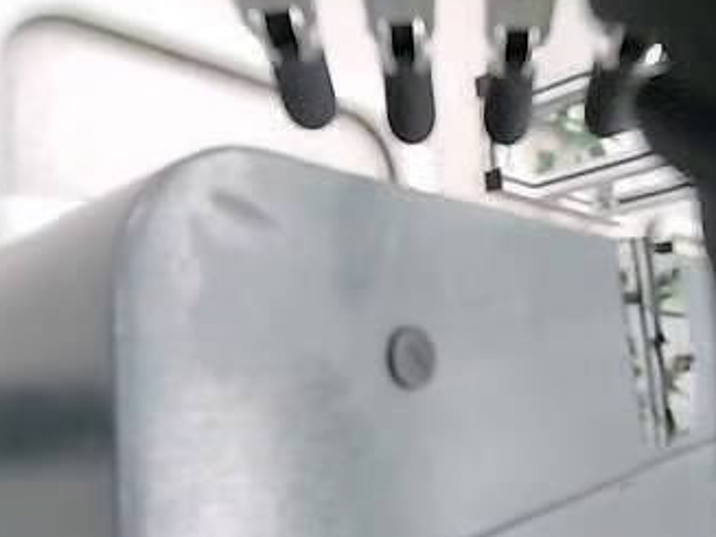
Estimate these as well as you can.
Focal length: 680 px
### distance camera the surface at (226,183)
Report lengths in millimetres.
214 millimetres

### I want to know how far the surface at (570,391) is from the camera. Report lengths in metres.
0.31 metres

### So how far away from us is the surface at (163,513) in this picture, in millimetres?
178 millimetres

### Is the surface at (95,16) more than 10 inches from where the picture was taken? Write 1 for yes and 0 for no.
1

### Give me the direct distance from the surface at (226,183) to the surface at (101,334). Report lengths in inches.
2 inches

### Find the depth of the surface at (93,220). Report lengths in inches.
9 inches

